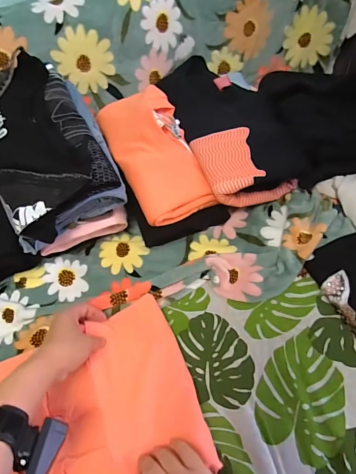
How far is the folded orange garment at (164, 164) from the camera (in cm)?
62.3
